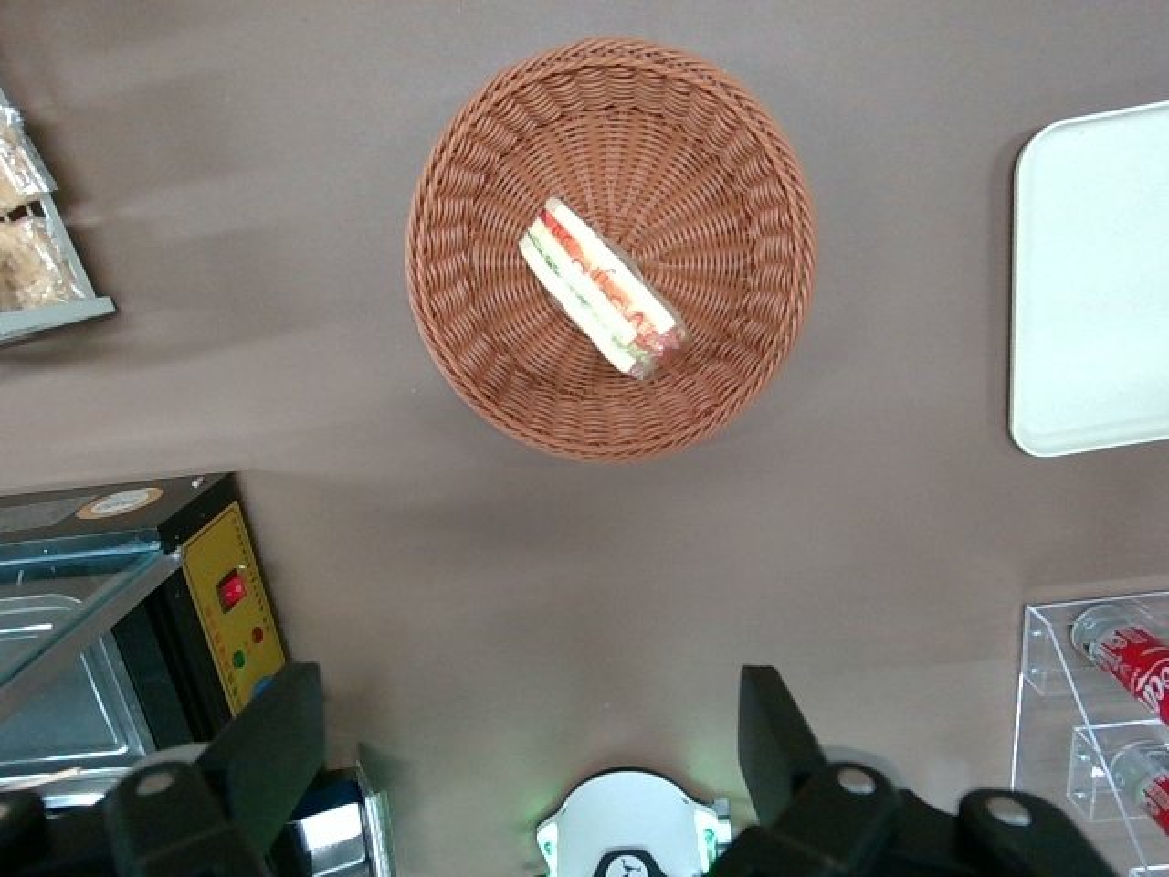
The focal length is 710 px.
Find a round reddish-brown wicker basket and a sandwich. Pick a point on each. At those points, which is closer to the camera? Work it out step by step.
Round reddish-brown wicker basket: at (479, 220), depth ≈ 53.6 cm
Sandwich: at (601, 295), depth ≈ 47.1 cm
Comparison: 47.1 < 53.6
Closer: sandwich
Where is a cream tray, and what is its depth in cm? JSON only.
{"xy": [1096, 274], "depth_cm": 55.7}
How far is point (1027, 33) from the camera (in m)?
0.504
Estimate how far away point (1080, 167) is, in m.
0.532
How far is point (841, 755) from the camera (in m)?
0.699
